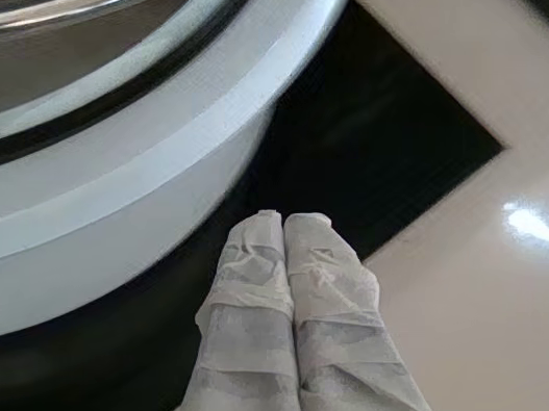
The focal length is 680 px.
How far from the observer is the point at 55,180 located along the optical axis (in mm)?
167

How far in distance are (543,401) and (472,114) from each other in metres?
0.153

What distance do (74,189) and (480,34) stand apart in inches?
12.15

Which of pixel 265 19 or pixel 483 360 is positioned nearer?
pixel 265 19

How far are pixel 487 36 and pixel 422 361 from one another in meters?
0.199

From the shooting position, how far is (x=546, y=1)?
1.415 feet

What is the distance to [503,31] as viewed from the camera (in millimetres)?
415

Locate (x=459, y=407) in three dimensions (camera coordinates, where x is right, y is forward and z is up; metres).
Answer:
(0.085, 0.313, -0.093)

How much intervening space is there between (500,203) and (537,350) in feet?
0.256

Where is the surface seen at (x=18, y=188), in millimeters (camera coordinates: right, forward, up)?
(-63, 164, 4)

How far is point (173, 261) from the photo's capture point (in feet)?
0.965

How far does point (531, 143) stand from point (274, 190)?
150mm

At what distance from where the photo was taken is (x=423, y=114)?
0.375 m

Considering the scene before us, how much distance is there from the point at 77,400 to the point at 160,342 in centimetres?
4.1

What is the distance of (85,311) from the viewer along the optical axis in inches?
10.93

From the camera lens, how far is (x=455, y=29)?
1.341 feet

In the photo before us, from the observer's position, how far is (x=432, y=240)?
34.7 cm

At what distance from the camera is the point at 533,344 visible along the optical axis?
13.18 inches

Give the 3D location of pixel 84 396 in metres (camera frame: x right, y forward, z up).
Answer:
(-0.077, 0.264, -0.077)
